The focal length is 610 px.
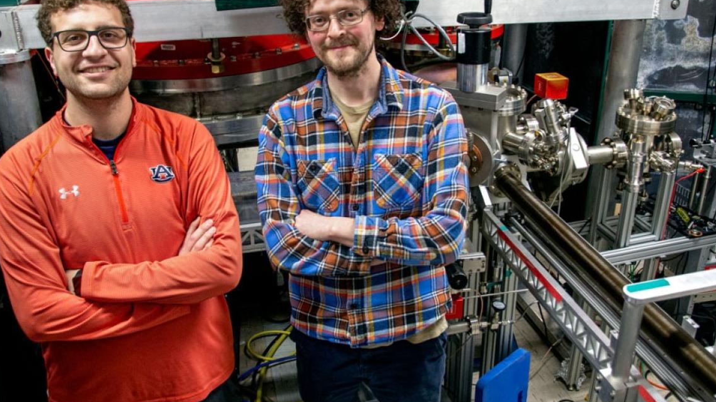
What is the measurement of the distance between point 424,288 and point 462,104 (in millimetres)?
619

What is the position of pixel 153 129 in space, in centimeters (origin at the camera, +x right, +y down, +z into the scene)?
(-48, -17, 145)

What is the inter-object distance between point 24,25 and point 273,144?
2.49 ft

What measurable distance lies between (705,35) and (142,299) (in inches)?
105

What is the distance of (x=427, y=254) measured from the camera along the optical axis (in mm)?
1339

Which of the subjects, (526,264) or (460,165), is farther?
(526,264)

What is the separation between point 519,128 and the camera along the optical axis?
1.86 m

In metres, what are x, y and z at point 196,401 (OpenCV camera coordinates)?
(-0.40, 0.49, 1.53)

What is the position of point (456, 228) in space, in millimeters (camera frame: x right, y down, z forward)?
(218, 61, 1356)

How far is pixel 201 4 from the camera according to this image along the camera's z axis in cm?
170

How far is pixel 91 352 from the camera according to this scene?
4.68 ft

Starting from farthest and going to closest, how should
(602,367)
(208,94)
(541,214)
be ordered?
(208,94) → (541,214) → (602,367)

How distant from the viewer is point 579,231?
2.62 m

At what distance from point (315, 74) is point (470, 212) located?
829 millimetres

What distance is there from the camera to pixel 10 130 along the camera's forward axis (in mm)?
1677

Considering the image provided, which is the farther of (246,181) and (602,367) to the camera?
(246,181)

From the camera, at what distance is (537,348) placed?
2.67 meters

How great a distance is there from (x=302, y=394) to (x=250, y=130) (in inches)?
35.3

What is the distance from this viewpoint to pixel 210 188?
1.46m

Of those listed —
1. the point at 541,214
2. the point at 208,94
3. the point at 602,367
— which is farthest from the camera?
the point at 208,94

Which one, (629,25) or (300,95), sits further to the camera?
(629,25)

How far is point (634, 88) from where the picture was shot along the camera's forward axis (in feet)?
7.16

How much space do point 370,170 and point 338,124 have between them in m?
0.13
